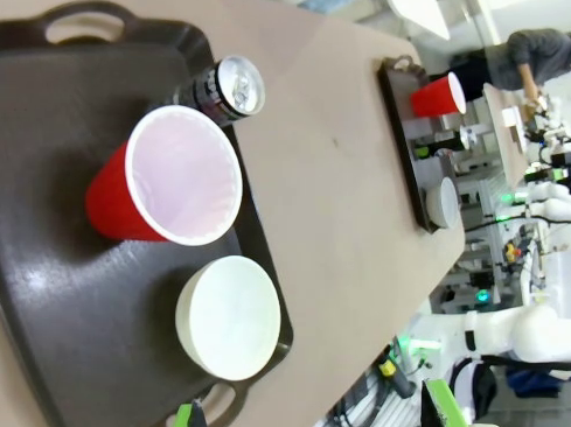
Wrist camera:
Q: Find the depth of the tray at (x=29, y=270).
A: 0.280 m
Q: Find the depth of the spot at (x=168, y=326).
A: 0.371 m
Q: Find the depth of the spot at (x=158, y=118).
A: 0.273 m
Q: Find the depth of the spot at (x=136, y=292).
A: 0.352 m
Q: Find the depth of the spot at (x=468, y=212).
A: 2.632 m
Q: Find the depth of the spot at (x=548, y=278).
A: 2.270 m
